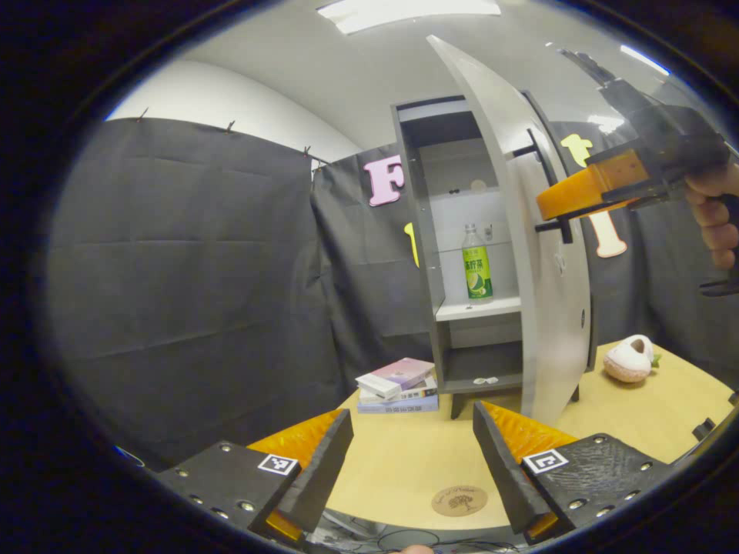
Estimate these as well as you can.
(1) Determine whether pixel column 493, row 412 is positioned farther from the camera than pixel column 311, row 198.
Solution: No.
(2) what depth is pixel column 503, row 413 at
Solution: 10.6 centimeters.
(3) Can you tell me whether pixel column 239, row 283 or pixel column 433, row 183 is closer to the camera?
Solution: Pixel column 433, row 183.
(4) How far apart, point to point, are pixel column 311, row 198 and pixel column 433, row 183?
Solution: 88.8 centimeters.
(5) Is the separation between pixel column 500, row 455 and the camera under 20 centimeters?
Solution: Yes.
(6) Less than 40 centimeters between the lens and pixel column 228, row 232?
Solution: No.
